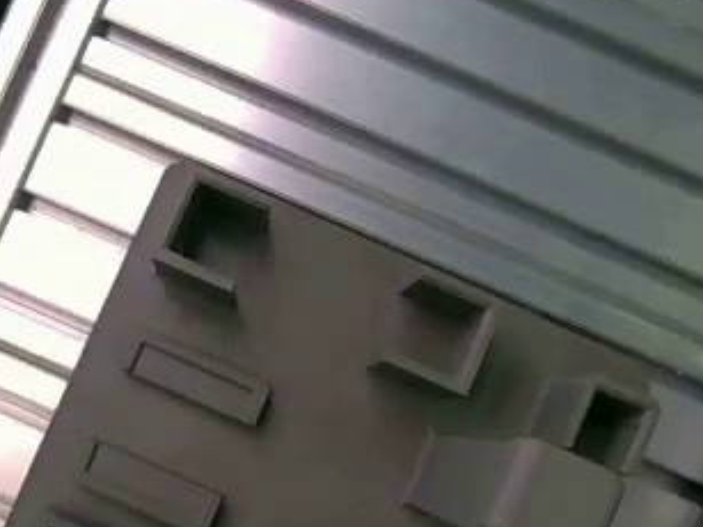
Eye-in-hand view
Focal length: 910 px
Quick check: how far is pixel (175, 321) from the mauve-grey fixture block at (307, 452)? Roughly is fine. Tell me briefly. Measured in 3D, the distance from pixel (175, 321) to the mauve-grey fixture block at (307, 452) is 8 centimetres.
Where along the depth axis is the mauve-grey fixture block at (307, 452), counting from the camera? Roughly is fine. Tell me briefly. The camera sees the mauve-grey fixture block at (307, 452) at a depth of 36 centimetres.
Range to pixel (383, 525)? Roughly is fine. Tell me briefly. Relative to the camera, pixel (383, 525) sits at a depth of 36 centimetres.
